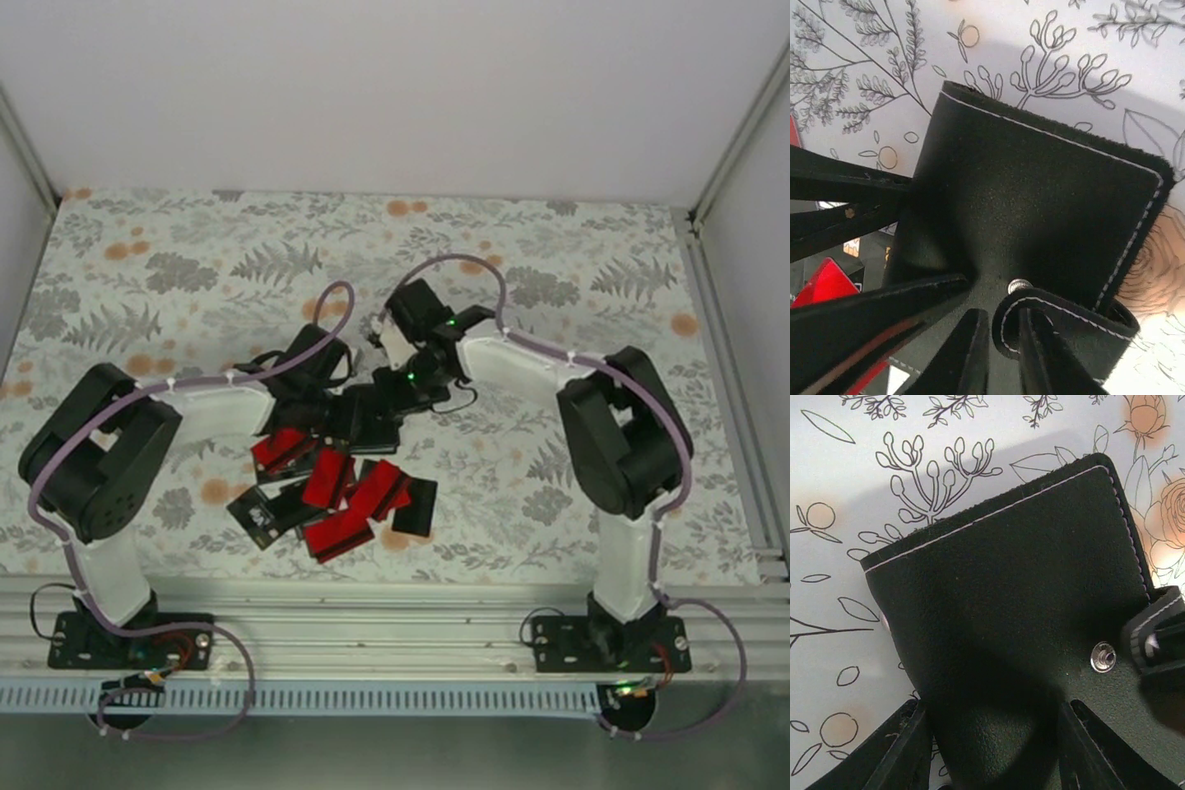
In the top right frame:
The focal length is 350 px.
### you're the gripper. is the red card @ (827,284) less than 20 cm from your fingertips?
yep

